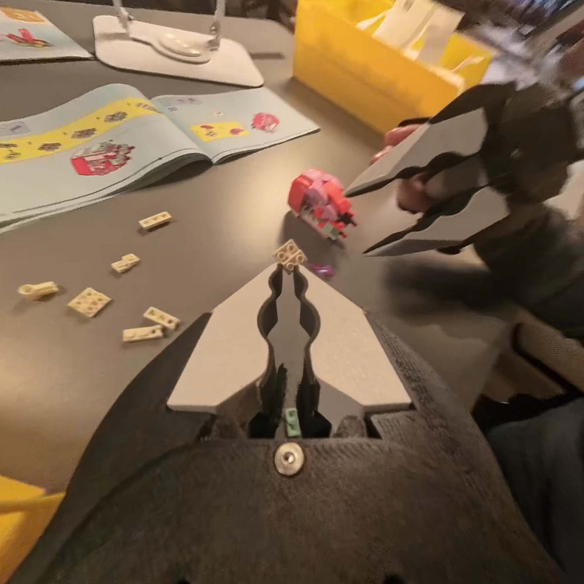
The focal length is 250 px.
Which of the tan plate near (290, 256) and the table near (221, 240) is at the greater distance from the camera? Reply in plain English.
Of the tan plate near (290, 256) and the table near (221, 240), the camera is farther from the table.
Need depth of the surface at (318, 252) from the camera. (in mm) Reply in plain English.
Along the camera's viewing axis, the surface at (318, 252) is 250 mm out.
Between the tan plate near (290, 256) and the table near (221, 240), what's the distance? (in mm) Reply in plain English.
The vector from the tan plate near (290, 256) to the table near (221, 240) has a length of 98 mm.
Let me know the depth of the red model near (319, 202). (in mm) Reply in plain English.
The red model near (319, 202) is at a depth of 229 mm.
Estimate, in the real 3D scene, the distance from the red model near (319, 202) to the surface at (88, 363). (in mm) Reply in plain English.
As the crow flies, the red model near (319, 202) to the surface at (88, 363) is 213 mm.
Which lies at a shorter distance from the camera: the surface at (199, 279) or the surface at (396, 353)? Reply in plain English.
Of the surface at (199, 279) and the surface at (396, 353), the shallower in depth is the surface at (396, 353).
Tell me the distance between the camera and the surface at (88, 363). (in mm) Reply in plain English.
Seen from the camera, the surface at (88, 363) lies at a depth of 152 mm.
